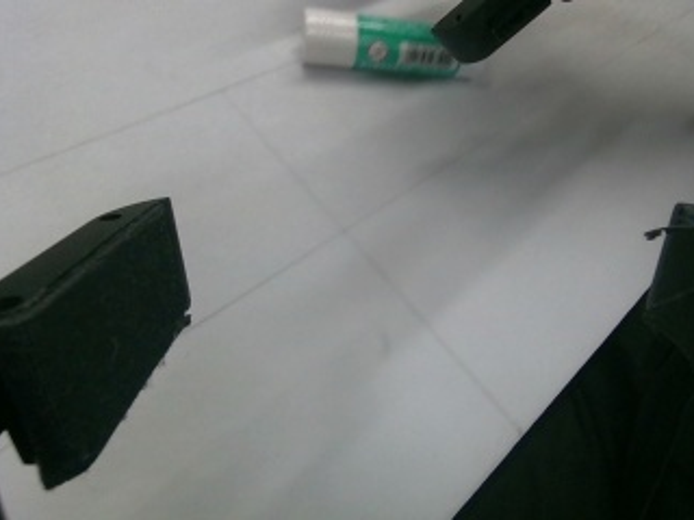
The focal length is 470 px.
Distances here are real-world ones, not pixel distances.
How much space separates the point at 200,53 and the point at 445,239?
150mm

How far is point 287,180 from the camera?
21.0cm

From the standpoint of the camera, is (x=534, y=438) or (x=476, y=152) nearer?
(x=534, y=438)

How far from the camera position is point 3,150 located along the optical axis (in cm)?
19.5

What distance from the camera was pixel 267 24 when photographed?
25.3cm

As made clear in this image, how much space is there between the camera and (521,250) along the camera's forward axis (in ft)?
0.703

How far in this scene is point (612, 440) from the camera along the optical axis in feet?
0.600

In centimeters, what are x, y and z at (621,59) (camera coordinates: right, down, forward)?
(18.3, -13.4, 29.8)

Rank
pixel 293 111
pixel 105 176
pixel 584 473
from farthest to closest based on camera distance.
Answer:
pixel 293 111 → pixel 105 176 → pixel 584 473

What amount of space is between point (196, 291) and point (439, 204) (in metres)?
0.112

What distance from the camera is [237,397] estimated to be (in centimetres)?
16.5

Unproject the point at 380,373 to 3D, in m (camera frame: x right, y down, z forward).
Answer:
(0.013, 0.043, 0.177)

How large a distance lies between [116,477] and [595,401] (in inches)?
7.01

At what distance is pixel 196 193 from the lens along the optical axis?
0.655 feet

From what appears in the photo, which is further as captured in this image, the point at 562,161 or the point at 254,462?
the point at 562,161

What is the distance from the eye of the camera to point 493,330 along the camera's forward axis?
0.633 ft

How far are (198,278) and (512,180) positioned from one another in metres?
0.156
